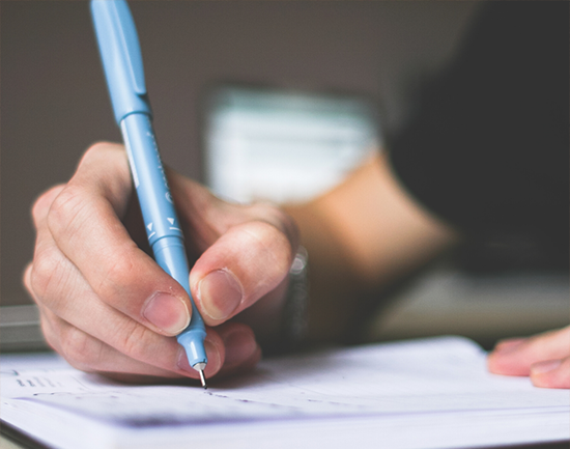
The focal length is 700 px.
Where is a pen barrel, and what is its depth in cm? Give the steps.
Pixel: (162, 220)
Edge pixels: (131, 114), (201, 361)
Size in the image = sqrt((201 - 131)**2 + (361 - 114)**2) = 257 px
Actual size ~ 8.3 cm
Distance from the camera = focal length * actual size / size in the image = 700 * 8.3 / 257 = 22.6 cm
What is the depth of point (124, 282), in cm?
20.5
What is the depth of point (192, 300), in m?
0.211
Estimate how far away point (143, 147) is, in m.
0.235
